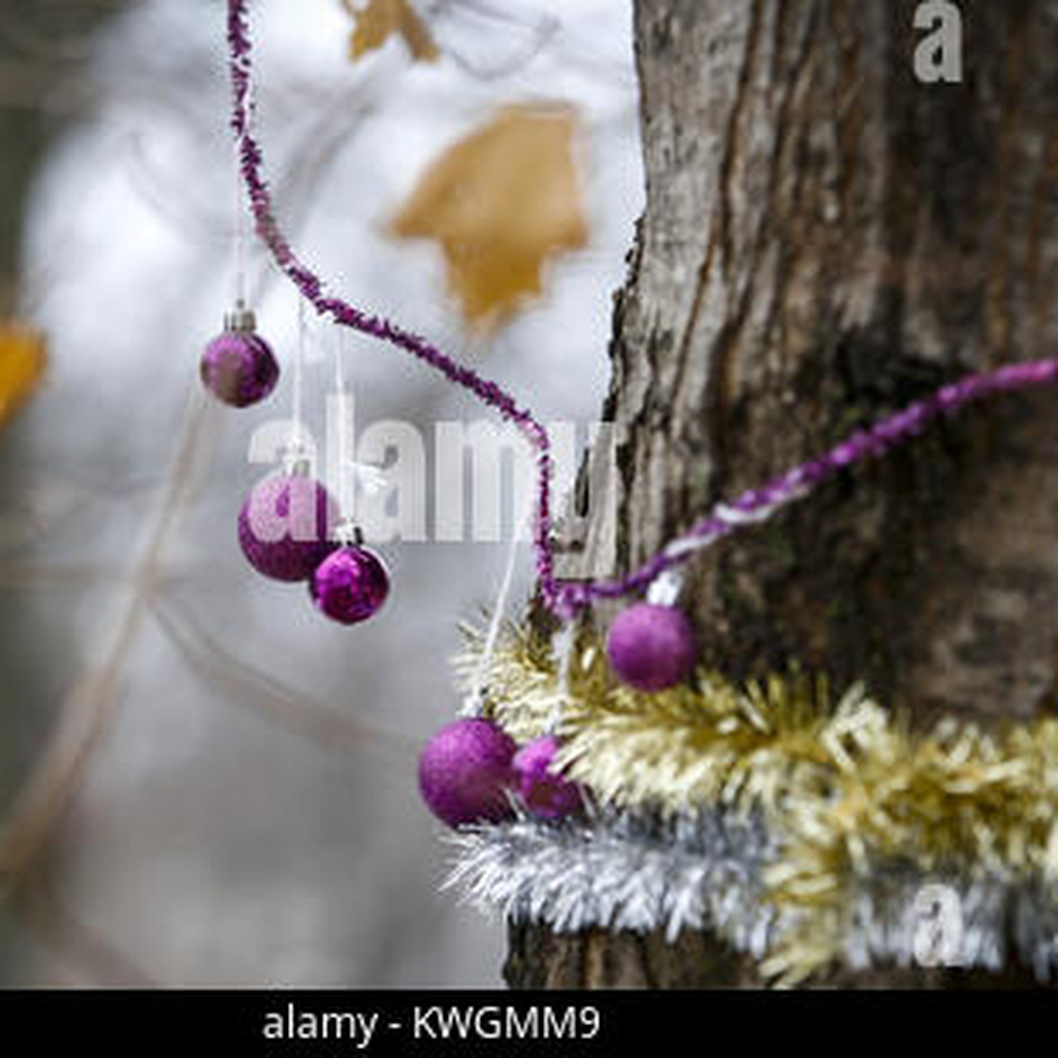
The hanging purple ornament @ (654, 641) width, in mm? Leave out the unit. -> 27
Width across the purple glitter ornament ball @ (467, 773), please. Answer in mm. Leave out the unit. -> 35
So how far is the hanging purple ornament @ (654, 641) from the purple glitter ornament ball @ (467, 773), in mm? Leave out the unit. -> 87
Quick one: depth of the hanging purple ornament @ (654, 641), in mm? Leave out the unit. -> 664
